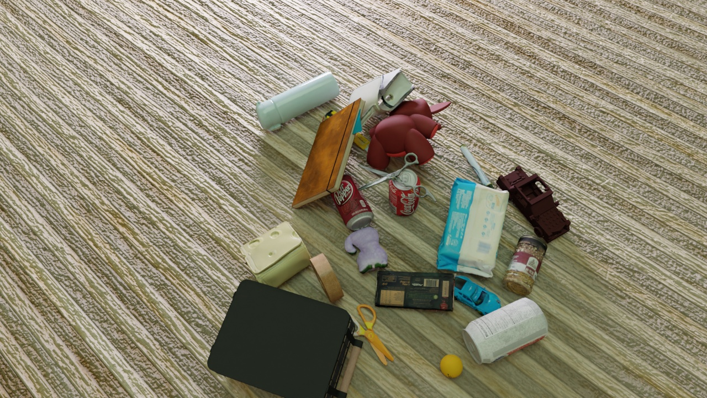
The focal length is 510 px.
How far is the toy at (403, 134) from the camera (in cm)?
112.1
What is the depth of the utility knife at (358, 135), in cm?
119.8
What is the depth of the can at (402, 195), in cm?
105.3
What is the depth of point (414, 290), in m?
0.973
